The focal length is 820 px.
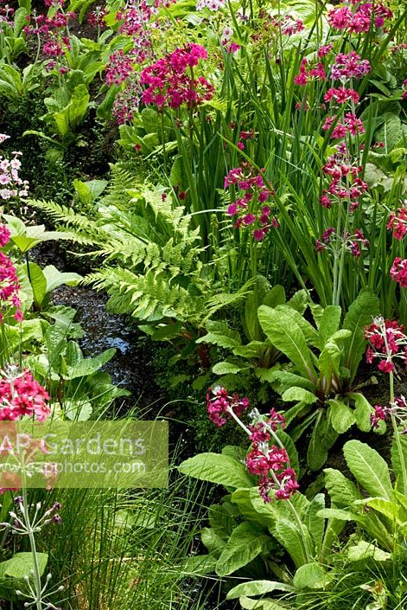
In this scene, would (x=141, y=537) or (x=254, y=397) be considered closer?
(x=141, y=537)

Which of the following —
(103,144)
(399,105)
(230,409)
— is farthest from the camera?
(103,144)

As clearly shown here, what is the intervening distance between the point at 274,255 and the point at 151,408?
90 cm

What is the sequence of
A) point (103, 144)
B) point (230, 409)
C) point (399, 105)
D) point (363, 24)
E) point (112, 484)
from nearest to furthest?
1. point (230, 409)
2. point (112, 484)
3. point (363, 24)
4. point (399, 105)
5. point (103, 144)

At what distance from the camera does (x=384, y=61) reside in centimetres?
429

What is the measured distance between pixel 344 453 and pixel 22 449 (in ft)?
4.48

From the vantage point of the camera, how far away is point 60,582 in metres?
2.41

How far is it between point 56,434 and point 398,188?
1.59 m

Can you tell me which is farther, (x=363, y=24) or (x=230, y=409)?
(x=363, y=24)

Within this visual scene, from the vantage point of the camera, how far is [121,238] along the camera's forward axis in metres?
3.80

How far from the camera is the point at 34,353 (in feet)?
11.4

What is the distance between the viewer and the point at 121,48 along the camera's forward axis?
5557 mm

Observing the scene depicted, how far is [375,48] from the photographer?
4.11 metres

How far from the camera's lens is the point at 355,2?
11.1 feet

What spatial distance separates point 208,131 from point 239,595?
2.24 meters

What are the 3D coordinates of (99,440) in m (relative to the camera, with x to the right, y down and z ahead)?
(-0.37, 0.48, 2.90)

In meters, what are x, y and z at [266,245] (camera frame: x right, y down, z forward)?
(0.28, -0.26, 3.61)

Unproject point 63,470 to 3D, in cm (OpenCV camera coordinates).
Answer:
(-45, 53, 264)

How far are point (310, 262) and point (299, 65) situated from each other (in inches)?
48.2

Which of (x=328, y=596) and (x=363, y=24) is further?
(x=363, y=24)

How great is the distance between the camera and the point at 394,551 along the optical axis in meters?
2.49

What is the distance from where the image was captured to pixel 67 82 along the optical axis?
5.73 metres

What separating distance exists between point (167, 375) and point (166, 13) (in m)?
2.11
